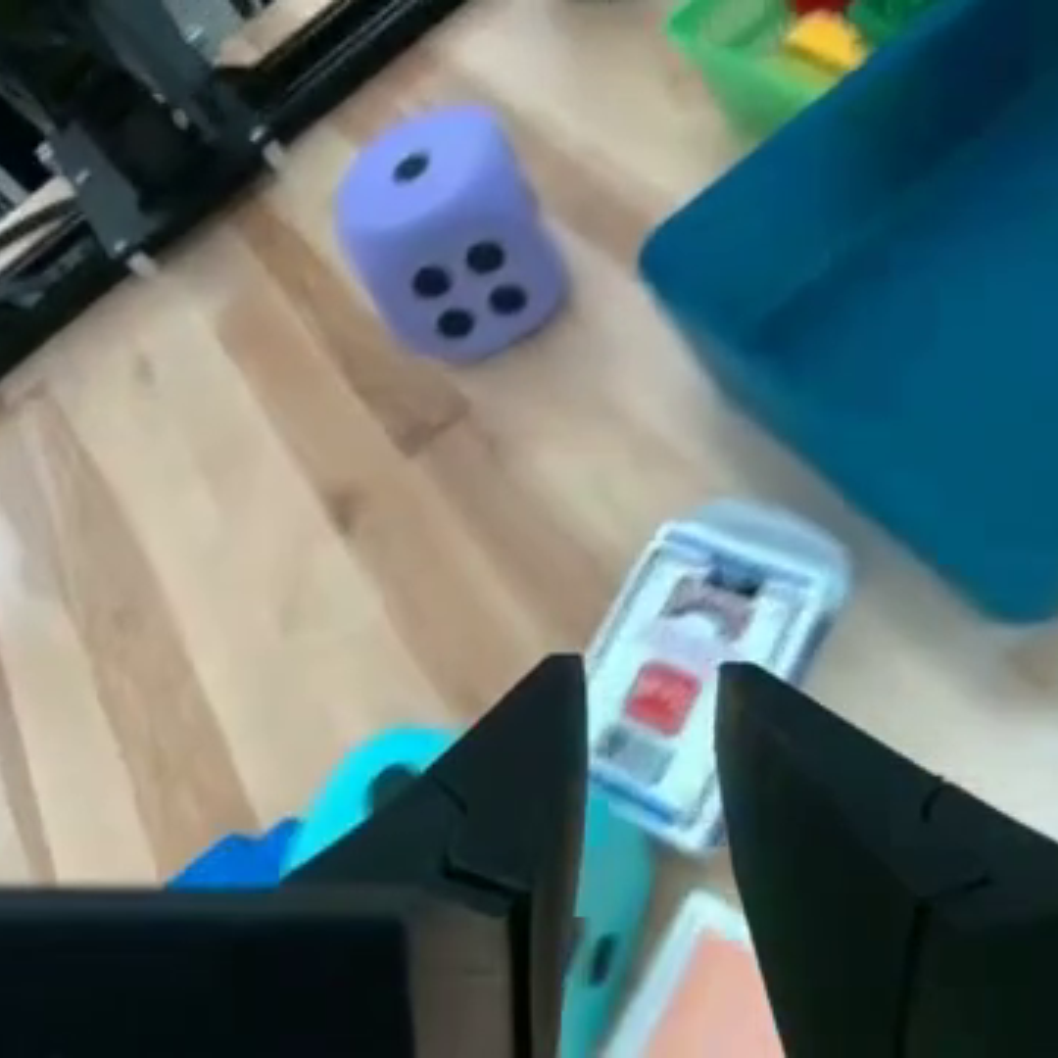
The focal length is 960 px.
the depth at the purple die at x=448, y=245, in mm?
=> 390
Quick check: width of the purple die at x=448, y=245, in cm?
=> 7.9
